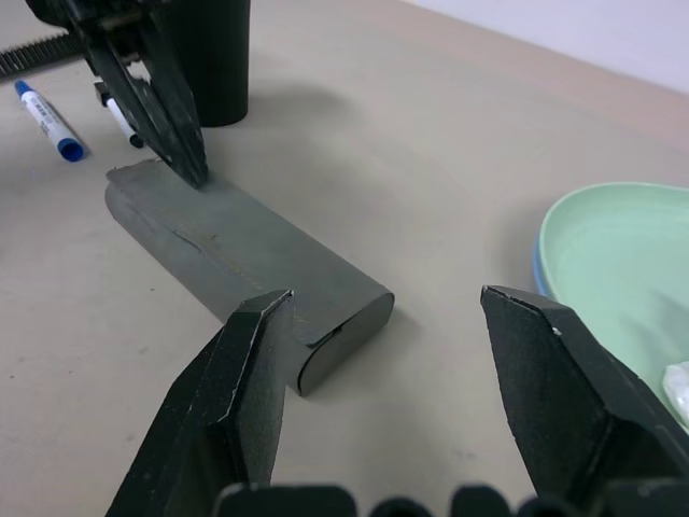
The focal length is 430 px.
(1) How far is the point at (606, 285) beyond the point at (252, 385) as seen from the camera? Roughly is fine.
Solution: 16 centimetres
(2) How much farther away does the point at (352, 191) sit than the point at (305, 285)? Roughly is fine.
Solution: 10 centimetres
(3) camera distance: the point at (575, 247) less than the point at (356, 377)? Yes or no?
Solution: no
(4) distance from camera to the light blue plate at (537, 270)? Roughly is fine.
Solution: 19 centimetres
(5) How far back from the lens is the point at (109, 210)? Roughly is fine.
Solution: 23 centimetres
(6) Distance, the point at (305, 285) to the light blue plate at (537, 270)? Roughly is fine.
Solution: 11 centimetres
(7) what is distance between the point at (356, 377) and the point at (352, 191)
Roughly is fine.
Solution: 13 centimetres
